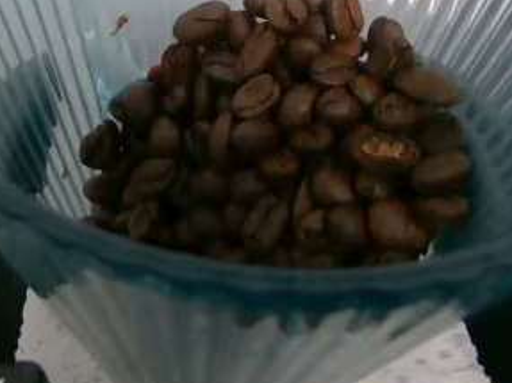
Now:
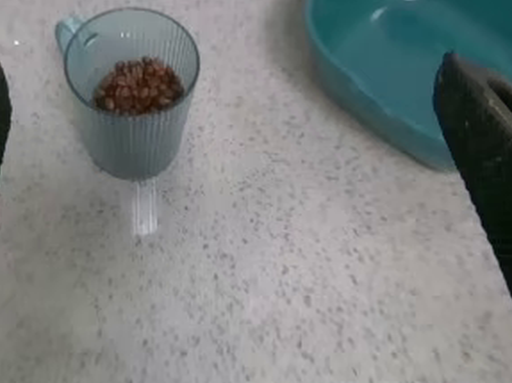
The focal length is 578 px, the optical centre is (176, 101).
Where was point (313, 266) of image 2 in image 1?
out of view
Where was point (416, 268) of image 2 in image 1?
out of view
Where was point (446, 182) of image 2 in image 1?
out of view
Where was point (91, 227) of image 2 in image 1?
out of view
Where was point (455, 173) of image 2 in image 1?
out of view
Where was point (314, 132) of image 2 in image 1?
out of view
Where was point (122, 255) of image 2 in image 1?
out of view
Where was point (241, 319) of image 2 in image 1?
out of view
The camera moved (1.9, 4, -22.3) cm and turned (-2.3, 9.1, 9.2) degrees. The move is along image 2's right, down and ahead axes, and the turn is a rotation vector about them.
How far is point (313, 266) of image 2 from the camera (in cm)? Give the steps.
In image 1: out of view, so can't triangulate
Estimated depth ≈ 40.4 cm
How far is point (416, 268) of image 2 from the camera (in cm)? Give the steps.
In image 1: out of view, so can't triangulate
Estimated depth ≈ 40.7 cm
